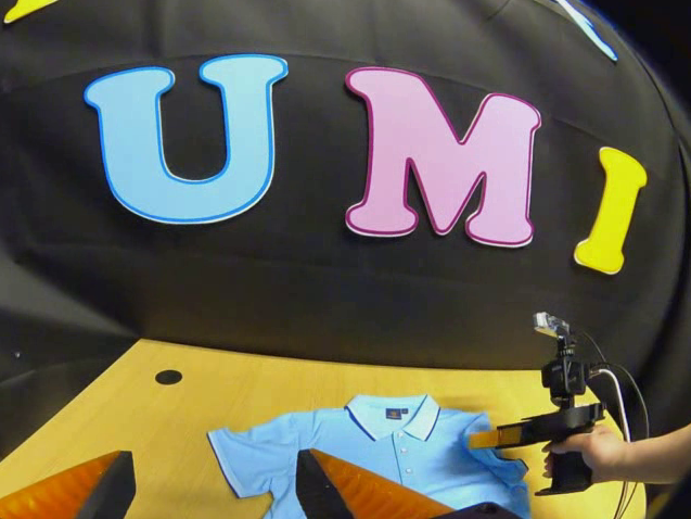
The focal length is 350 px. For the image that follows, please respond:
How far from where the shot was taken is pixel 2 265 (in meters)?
0.47

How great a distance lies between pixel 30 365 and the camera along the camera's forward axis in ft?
1.68

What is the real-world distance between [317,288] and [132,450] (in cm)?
43.2

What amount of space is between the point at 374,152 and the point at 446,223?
0.17 m

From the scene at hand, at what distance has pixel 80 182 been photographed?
1.514 feet

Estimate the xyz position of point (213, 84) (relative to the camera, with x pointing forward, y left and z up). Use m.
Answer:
(0.436, 0.166, 0.306)

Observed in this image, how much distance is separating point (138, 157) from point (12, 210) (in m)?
0.33

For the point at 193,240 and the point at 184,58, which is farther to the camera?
the point at 193,240

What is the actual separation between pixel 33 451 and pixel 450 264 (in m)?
0.78

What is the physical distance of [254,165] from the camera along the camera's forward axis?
1.618ft

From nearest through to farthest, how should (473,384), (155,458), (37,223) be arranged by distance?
(155,458)
(37,223)
(473,384)

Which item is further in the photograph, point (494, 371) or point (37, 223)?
point (494, 371)

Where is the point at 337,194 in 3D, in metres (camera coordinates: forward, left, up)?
(0.538, 0.007, 0.113)

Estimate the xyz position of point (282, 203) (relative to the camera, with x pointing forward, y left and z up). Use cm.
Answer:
(53.5, 9.5, 10.0)

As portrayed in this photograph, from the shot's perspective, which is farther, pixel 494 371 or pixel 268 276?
pixel 494 371

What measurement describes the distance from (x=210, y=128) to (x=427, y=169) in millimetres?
337

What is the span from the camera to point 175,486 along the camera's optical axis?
0.32 metres

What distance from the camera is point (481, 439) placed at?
1.355 ft

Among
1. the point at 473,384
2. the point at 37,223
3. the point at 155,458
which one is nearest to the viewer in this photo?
the point at 155,458

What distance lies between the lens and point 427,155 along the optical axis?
522mm

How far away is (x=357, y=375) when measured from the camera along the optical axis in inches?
27.13

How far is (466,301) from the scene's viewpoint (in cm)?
65.0

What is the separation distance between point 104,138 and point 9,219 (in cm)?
31.5
